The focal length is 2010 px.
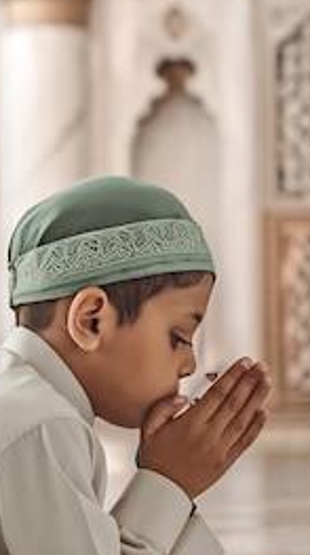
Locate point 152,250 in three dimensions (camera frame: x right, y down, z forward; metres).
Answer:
(0.00, -0.02, 1.76)

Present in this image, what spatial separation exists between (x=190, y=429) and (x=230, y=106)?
7.11 meters

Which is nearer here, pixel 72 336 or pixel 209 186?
pixel 72 336

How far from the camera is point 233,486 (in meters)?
6.11

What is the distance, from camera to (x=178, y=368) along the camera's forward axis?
5.89ft

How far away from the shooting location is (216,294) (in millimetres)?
8893

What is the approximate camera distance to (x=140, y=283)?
1.76 metres

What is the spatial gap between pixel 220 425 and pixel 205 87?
281 inches

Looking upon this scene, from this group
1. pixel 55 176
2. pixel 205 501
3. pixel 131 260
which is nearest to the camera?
pixel 131 260

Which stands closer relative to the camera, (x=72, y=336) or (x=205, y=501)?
(x=72, y=336)

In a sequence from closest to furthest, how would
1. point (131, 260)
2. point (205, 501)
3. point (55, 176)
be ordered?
point (131, 260)
point (205, 501)
point (55, 176)

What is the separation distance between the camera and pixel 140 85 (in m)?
8.82

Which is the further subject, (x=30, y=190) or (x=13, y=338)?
(x=30, y=190)

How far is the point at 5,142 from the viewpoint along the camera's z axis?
8622 millimetres

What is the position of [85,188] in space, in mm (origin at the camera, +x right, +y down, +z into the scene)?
(-61, -78, 1773)

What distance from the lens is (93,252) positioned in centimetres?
175

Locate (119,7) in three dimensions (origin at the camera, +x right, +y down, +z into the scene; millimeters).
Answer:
(-156, -1179, 8830)

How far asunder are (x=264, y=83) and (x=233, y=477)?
2765mm

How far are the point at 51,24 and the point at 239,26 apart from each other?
0.84 metres

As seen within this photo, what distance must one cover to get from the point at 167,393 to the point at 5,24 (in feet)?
23.0

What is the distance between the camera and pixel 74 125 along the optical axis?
8.58 m

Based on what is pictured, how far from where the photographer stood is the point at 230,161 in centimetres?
879

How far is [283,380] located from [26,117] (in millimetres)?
1610
